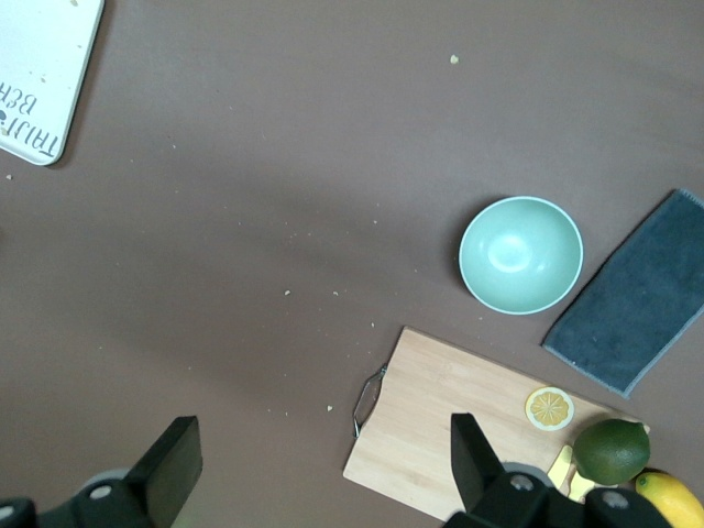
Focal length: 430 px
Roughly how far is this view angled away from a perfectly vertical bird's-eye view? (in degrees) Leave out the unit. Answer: 12
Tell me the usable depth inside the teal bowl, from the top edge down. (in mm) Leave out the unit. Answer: 38
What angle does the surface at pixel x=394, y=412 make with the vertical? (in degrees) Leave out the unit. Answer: 90
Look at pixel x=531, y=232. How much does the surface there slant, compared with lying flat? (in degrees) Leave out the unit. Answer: 23
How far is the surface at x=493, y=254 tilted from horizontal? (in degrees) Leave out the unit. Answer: 7
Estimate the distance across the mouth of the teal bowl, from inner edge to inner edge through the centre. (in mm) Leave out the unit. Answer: 125
